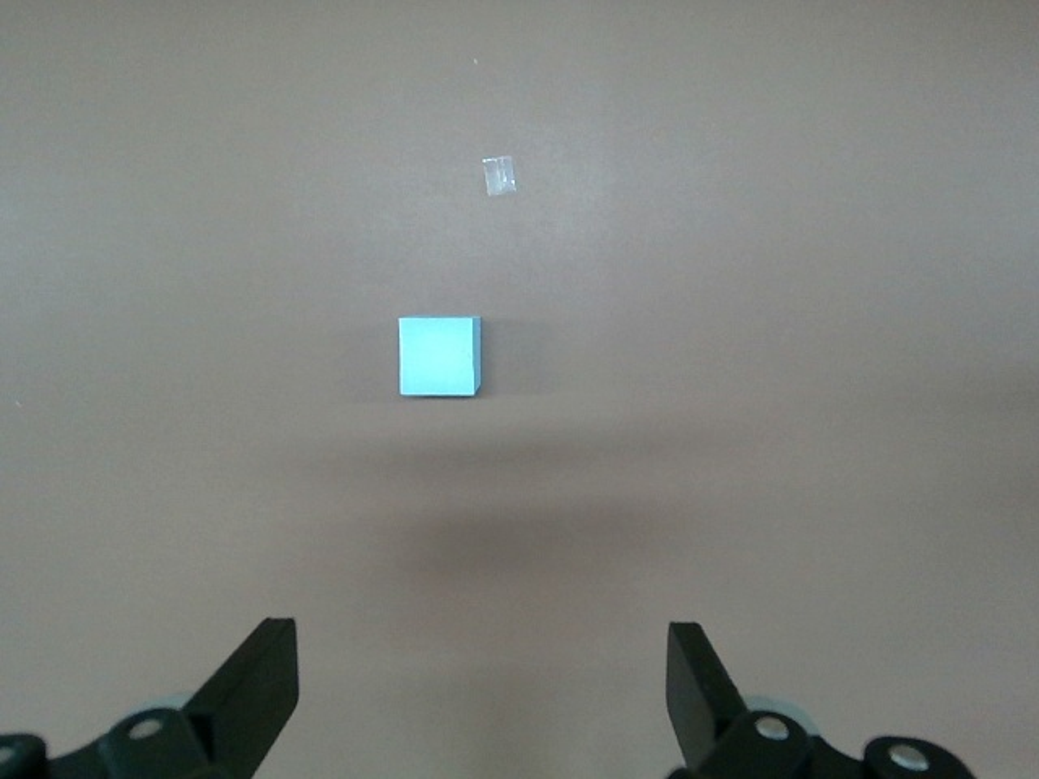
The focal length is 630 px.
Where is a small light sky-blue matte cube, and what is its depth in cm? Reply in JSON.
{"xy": [439, 344], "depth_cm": 48.8}
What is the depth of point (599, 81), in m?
0.504
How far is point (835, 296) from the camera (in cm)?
53.1
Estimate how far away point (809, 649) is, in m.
0.584
